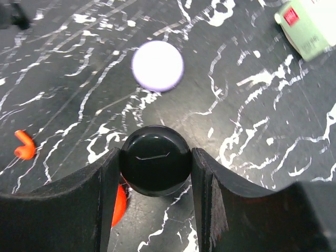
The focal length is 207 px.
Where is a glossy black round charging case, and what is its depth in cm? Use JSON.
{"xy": [155, 159], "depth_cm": 13.2}
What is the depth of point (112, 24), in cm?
22.1
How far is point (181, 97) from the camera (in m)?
0.211
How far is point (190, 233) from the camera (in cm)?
19.9
